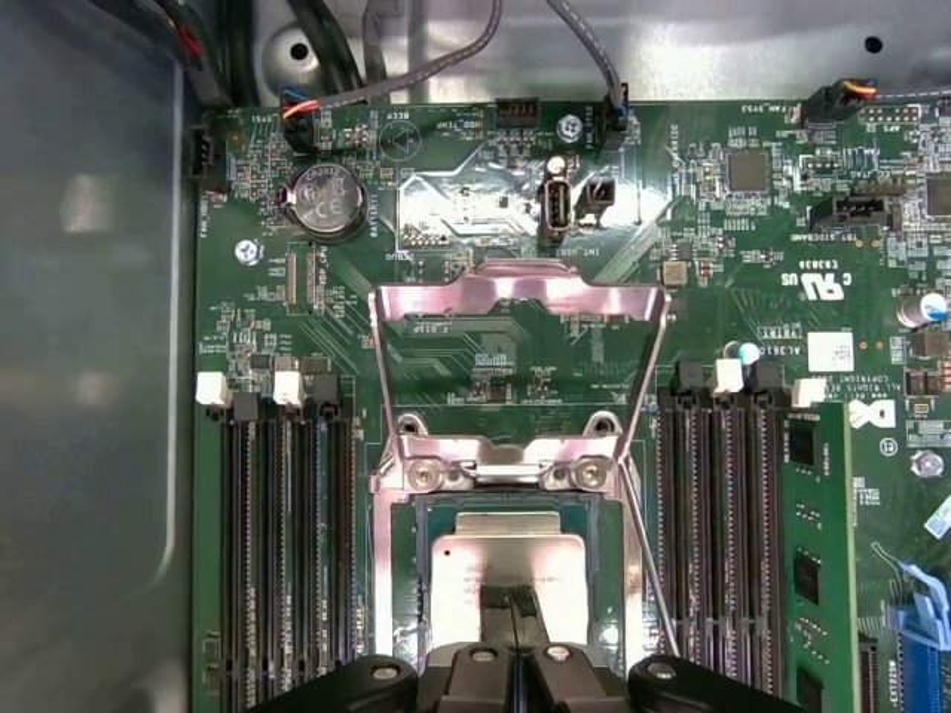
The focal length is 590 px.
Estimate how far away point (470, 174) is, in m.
0.172
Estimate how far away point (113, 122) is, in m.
0.139
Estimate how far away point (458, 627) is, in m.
0.157
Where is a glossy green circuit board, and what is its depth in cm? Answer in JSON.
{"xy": [718, 181], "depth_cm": 17.1}
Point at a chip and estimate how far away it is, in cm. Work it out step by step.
Location: (748, 170)
Edge pixels: (728, 172), (767, 172)
Size in pixels = 767 - 728 = 39 px
Physical size: about 1.1 cm
Distance = focal length * physical size / size in pixels = 590 * 1.1 / 39 = 16.6 cm
